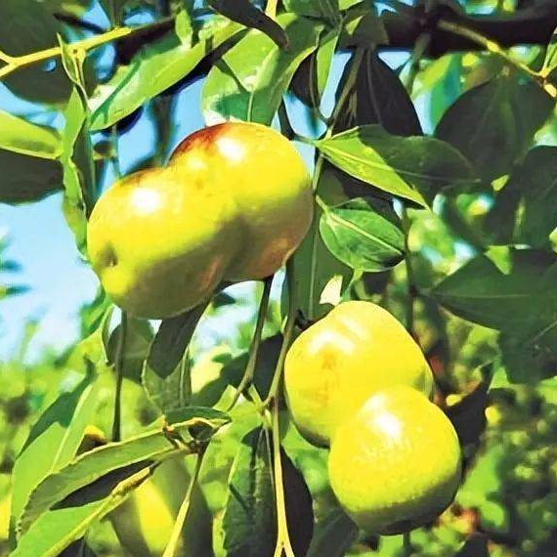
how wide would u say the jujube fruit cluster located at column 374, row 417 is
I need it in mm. Best guess: 26 mm.
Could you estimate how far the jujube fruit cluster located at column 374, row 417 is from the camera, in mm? 395 mm from the camera.
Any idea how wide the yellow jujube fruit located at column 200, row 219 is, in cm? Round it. Probably around 3 cm.
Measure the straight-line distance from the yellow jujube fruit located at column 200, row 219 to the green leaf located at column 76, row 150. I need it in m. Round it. Somewhere around 0.04 m.
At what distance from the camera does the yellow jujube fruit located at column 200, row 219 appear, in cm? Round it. It's roughly 39 cm from the lens.
